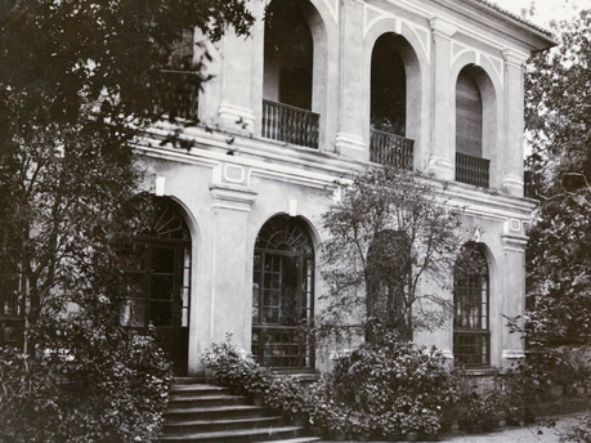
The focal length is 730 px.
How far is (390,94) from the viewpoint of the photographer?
14128 mm

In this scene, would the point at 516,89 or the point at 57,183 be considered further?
the point at 516,89

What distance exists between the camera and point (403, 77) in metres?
14.2

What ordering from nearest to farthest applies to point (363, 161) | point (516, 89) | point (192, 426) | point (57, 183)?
point (57, 183)
point (192, 426)
point (363, 161)
point (516, 89)

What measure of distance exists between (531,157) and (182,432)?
31.3 feet

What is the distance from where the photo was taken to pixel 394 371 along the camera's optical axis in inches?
401

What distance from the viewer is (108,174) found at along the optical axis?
20.5 ft

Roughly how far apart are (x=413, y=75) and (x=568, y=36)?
669 cm

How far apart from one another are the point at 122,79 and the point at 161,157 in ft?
18.5

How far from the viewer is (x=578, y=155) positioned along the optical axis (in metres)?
5.38

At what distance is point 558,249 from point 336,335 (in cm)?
631

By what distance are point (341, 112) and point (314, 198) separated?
62.1 inches

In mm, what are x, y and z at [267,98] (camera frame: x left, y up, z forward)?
(492, 2139, 12700)

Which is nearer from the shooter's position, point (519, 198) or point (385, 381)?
point (385, 381)

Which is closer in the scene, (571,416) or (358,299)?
(571,416)

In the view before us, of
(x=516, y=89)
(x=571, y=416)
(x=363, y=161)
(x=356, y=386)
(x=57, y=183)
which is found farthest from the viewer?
(x=516, y=89)

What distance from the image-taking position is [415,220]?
35.6ft

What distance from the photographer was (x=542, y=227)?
6.15m

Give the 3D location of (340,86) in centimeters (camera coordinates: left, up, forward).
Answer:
(-77, 228, 1237)

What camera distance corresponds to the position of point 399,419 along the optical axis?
32.0ft

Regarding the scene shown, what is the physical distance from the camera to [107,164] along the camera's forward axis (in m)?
6.07

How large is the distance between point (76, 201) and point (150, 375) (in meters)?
2.59

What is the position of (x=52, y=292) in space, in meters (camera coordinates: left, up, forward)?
(2.14, -0.63, 6.40)
